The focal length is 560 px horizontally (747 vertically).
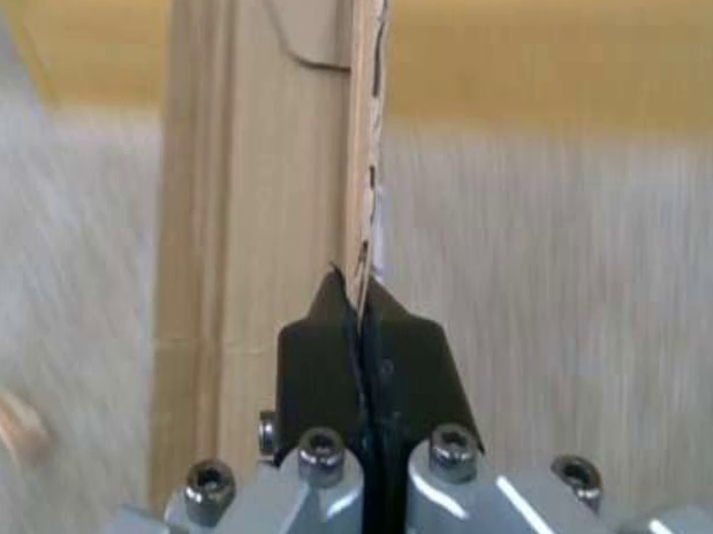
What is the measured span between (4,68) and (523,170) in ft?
1.629

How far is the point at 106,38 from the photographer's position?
1.396 feet

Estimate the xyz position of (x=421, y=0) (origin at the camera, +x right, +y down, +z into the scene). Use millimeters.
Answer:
(41, -129, 374)

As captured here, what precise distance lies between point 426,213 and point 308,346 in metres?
0.292

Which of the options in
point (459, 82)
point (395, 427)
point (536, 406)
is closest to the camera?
point (395, 427)

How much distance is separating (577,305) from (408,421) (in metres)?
0.287

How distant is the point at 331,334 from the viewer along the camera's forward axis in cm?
12.2

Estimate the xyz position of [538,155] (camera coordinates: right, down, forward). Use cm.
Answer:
(12.9, -5.9, 41.9)

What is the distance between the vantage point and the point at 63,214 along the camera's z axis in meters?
0.427

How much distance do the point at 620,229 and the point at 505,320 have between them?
0.096 metres

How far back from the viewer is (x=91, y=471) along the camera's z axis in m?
0.321

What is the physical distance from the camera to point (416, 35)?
38.7 centimetres

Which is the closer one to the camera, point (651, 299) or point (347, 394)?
point (347, 394)

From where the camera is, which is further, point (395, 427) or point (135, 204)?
point (135, 204)

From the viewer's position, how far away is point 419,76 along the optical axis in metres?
0.405

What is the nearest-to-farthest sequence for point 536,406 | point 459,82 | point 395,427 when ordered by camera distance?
point 395,427 < point 536,406 < point 459,82

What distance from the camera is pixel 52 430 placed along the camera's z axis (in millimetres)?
335

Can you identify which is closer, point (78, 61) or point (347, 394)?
point (347, 394)

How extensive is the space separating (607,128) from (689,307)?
0.350ft

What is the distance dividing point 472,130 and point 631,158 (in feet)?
0.358

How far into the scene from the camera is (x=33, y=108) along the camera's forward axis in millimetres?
496

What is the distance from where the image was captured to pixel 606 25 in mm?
364

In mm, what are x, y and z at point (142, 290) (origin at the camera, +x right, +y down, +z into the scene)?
(-153, 12, 385)
